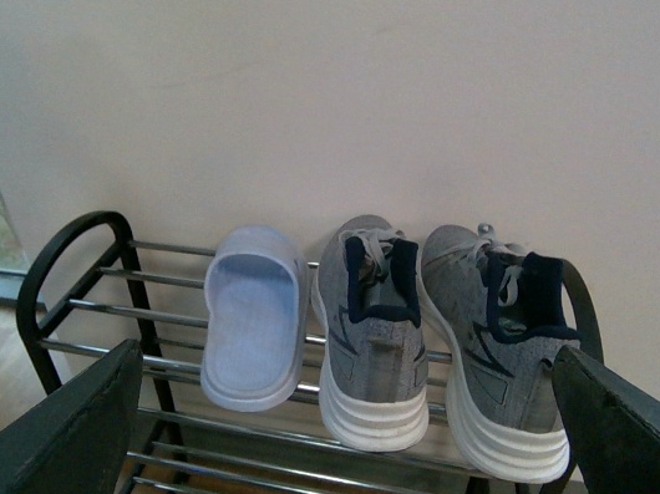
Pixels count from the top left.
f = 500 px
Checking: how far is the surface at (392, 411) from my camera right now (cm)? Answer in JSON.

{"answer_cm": 33.8}

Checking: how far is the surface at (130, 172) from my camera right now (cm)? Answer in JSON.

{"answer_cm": 54.2}

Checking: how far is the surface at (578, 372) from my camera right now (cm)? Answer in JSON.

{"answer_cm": 9.3}

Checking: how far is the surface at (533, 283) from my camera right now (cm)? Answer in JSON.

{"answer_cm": 34.0}

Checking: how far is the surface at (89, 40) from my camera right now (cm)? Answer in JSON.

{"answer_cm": 47.2}

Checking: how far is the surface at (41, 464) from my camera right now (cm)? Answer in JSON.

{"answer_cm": 6.5}

